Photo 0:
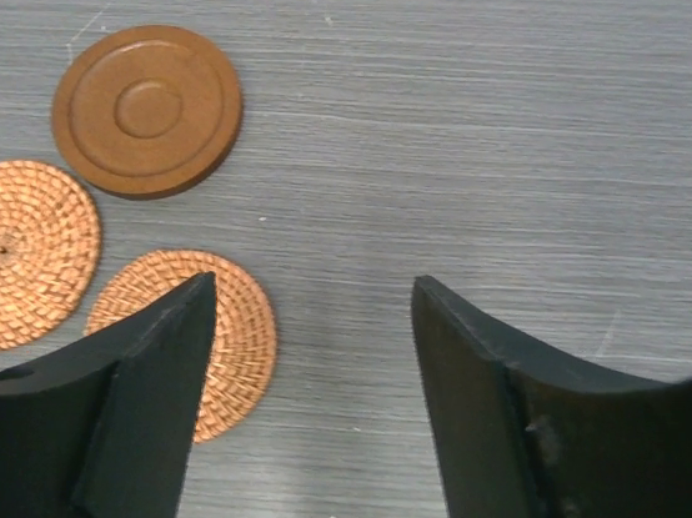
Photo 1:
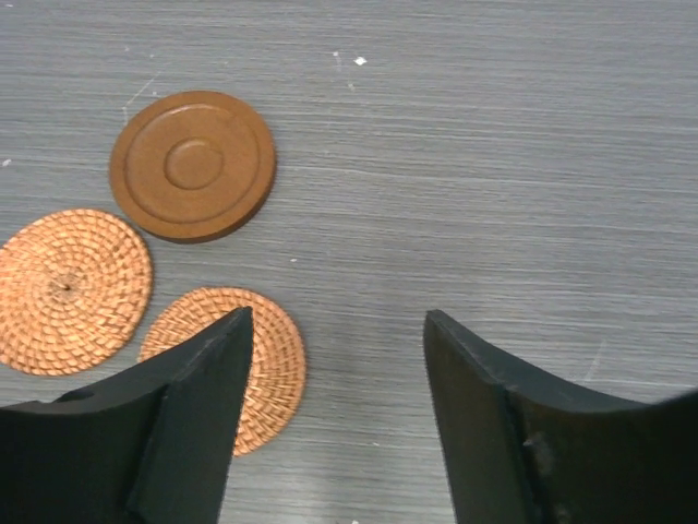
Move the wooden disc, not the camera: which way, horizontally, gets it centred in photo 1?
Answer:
Right
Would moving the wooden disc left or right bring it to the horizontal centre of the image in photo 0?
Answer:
Right
